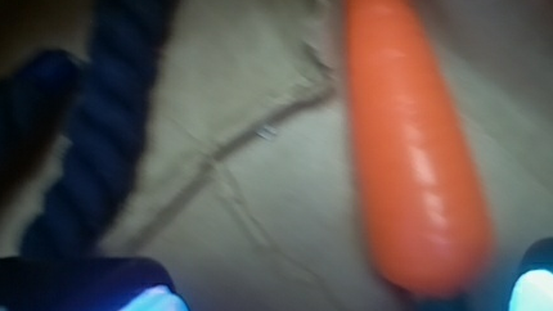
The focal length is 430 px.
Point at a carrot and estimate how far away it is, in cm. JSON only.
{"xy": [419, 192], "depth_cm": 9.4}
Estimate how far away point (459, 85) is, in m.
0.12
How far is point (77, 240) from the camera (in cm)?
9.6
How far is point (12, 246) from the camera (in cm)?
11.3
